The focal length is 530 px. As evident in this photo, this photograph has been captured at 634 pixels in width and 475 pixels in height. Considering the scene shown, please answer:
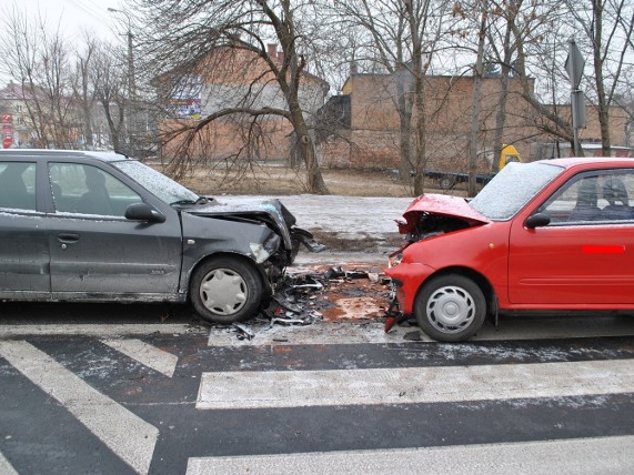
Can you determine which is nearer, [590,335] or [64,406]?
[64,406]

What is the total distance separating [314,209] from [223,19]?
26.0ft

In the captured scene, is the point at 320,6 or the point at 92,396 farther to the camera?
the point at 320,6

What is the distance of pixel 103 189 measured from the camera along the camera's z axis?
5.01 m

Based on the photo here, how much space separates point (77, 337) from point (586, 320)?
4.99 m

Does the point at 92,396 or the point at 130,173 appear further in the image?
the point at 130,173

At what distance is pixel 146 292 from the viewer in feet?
16.3

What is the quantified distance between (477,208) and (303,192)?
566 inches

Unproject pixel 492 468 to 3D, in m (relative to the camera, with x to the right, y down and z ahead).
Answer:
(0.94, 1.24, 2.85)

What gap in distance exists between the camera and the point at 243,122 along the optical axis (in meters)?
19.9

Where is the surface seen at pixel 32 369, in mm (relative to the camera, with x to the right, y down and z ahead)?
(-2159, 999, 3990)

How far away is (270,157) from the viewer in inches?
867

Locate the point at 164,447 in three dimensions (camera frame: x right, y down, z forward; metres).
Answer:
(-0.86, 1.19, 2.98)

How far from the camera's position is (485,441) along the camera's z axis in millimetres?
3116

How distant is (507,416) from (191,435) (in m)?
1.99

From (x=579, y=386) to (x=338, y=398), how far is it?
177cm

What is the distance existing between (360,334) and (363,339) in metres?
0.12

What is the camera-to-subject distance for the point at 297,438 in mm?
3102

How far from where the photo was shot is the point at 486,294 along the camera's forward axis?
4783 mm

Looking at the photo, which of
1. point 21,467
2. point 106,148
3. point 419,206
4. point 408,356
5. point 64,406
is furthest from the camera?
point 106,148

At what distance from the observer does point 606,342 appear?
4804 mm

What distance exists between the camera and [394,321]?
499 centimetres

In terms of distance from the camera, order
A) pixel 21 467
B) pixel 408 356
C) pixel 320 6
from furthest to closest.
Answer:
1. pixel 320 6
2. pixel 408 356
3. pixel 21 467
